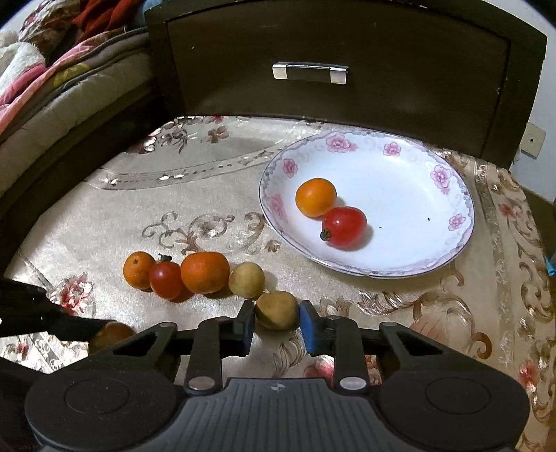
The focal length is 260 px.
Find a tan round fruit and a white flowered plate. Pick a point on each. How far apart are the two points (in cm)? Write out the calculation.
Tan round fruit: pixel (277, 308), depth ≈ 13.1 cm
White flowered plate: pixel (434, 209), depth ≈ 19.1 cm
Gap in the image plane ≈ 14.9 cm
Depth gap = 19.1 - 13.1 = 6.0 cm
Total distance = sqrt(gap in the image plane^2 + depth gap^2) = sqrt(14.9^2 + 6.0^2) = 16.1 cm
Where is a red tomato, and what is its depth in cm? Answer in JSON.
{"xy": [344, 228], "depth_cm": 16.9}
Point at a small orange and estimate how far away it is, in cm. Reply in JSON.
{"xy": [138, 270], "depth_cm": 17.3}
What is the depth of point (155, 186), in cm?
26.8
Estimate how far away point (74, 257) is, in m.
0.21
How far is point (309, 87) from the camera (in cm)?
26.8
